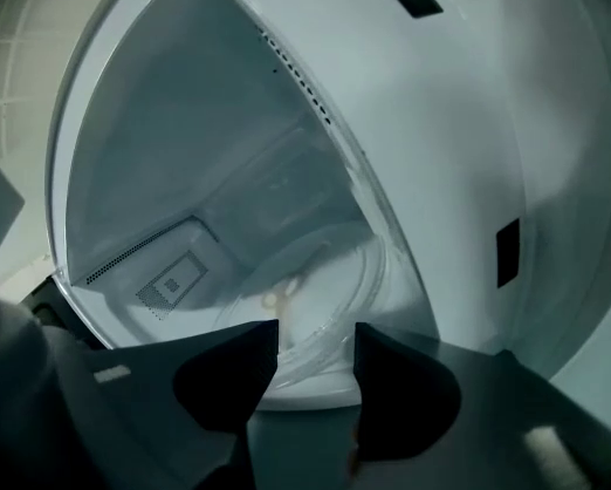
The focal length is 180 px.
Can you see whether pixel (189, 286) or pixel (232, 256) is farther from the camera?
pixel (232, 256)
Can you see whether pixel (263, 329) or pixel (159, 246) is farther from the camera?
pixel (159, 246)
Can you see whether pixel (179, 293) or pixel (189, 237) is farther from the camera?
pixel (189, 237)
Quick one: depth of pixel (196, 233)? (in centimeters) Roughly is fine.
33
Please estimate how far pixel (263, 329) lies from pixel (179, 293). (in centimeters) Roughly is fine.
28
